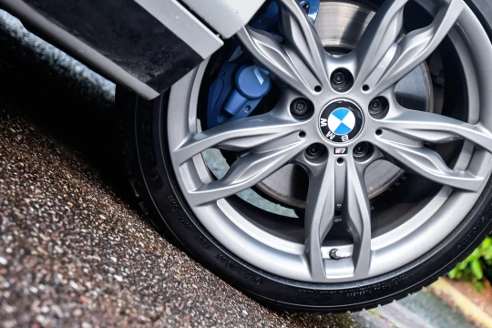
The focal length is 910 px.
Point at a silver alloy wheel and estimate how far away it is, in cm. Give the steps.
Position in the image: (380, 133)
Opposite edges: (224, 245), (473, 13)
Size in pixels = √((473 - 224)² + (245 - 13)²) = 340 px
Physical size ≈ 49.4 cm
Depth = focal length · physical size / size in pixels = 910 · 49.4 / 340 = 132.2 cm
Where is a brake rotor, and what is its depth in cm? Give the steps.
Position in the image: (408, 95)
Opposite edges: (304, 206), (374, 9)
Size in pixels = √((374 - 304)² + (206 - 9)²) = 209 px
Physical size ≈ 33.9 cm
Depth = focal length · physical size / size in pixels = 910 · 33.9 / 209 = 147.6 cm
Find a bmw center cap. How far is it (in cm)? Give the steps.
Position in the image: (341, 121)
Opposite edges: (328, 139), (353, 102)
Size in pixels = √((353 - 328)² + (139 - 102)²) = 45 px
Physical size ≈ 6.5 cm
Depth = focal length · physical size / size in pixels = 910 · 6.5 / 45 = 131.4 cm
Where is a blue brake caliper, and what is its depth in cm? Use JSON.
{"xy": [248, 73], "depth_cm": 133.0}
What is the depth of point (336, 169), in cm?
132.6
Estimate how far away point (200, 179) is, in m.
1.30
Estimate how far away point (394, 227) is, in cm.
140.5
